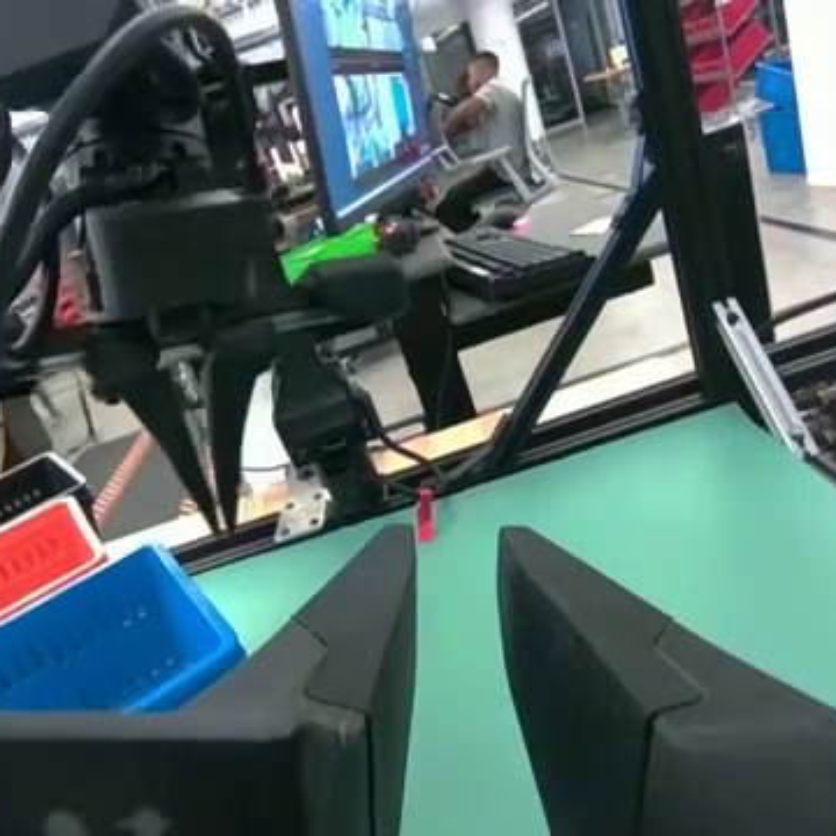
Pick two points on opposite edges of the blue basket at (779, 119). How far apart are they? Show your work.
Real size ≈ 40.1 cm
Opposite edges: (778, 109), (786, 174)
Size in pixels = √((786 − 778)² + (174 − 109)²) = 65 px
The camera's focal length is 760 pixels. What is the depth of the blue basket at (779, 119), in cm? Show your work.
Distance = focal length × real size / size in pixels = 760 × 40.1 / 65 = 468.9 cm
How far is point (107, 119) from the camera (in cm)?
26.9
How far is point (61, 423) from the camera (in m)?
4.615
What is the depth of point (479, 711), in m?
0.464
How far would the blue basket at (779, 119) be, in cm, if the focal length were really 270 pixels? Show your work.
Distance = focal length × real size / size in pixels = 270 × 40.1 / 65 = 166.6 cm
